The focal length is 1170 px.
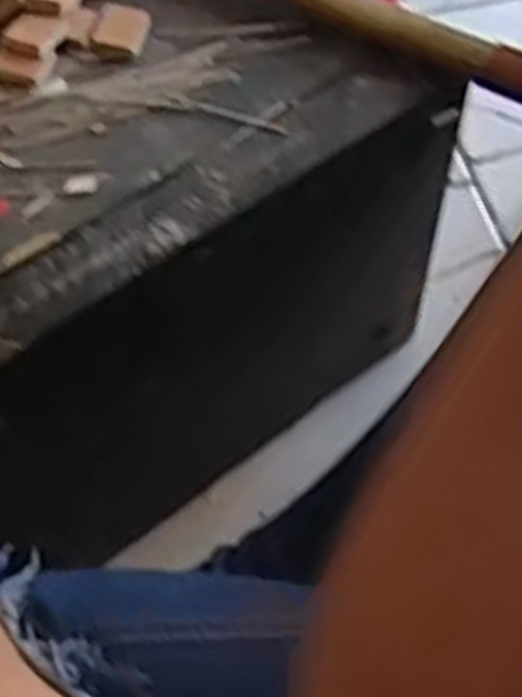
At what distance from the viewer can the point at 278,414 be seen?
62.9cm

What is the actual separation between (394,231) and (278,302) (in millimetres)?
66

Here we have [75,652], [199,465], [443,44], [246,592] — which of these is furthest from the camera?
[199,465]

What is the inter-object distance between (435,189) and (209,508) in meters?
0.20

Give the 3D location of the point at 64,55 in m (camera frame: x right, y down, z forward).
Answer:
(-0.085, -0.126, 0.506)

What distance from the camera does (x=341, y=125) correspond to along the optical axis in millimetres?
487

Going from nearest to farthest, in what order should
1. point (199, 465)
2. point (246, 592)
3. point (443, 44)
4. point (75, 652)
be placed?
point (75, 652) < point (246, 592) < point (443, 44) < point (199, 465)

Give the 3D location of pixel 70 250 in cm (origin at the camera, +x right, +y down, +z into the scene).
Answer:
(-7.4, -3.8, 45.0)

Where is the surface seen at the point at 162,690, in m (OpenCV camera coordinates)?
(-0.033, 0.113, 0.380)

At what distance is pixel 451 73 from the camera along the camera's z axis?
0.50m

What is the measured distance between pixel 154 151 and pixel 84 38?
2.76 inches

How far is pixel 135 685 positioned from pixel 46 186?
203 mm

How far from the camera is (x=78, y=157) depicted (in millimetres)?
475

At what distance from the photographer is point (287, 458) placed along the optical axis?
63.8 centimetres

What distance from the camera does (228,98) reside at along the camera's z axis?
49.5 centimetres

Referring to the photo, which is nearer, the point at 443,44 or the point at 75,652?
the point at 75,652

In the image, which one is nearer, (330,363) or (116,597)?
(116,597)

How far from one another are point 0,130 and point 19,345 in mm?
109

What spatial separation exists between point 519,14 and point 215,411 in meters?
0.41

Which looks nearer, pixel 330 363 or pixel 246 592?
pixel 246 592

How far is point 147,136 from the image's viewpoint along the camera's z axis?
0.48 meters

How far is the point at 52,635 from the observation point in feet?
1.25

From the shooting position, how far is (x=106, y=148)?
1.572 feet
